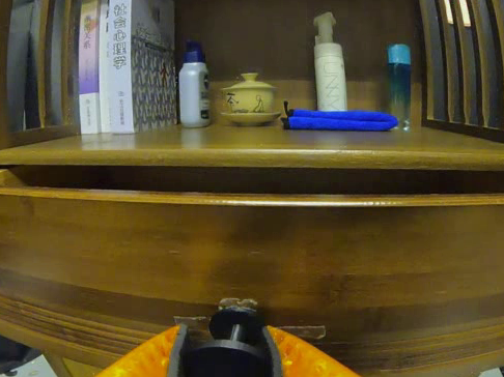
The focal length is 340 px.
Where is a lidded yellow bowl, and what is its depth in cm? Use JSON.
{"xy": [248, 100], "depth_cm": 44.2}
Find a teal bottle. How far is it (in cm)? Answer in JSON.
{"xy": [399, 76], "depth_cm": 42.4}
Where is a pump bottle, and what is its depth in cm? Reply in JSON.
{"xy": [329, 65], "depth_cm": 44.9}
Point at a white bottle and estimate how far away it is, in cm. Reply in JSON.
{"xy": [194, 86], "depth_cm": 44.5}
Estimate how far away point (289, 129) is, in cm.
39.7
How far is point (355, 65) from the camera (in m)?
0.518
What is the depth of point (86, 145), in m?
0.302
